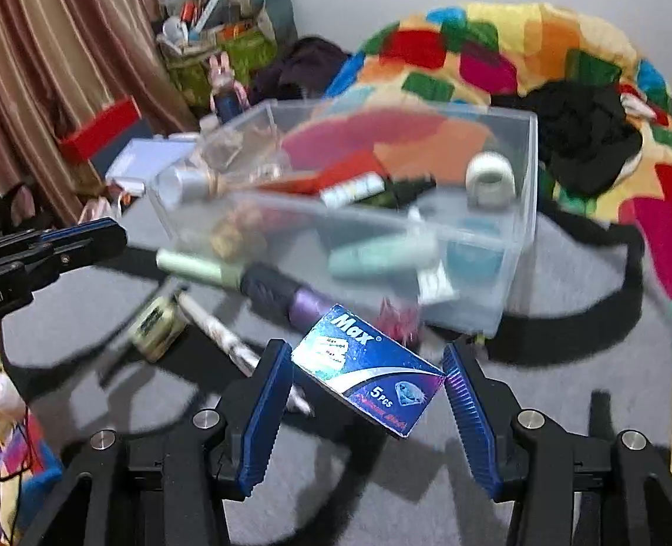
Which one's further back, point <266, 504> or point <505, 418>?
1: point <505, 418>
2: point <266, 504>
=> 2
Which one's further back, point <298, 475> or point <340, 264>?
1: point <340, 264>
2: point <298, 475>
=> 1
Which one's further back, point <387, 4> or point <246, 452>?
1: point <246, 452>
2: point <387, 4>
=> 2
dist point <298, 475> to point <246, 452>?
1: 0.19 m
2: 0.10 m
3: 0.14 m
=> 2
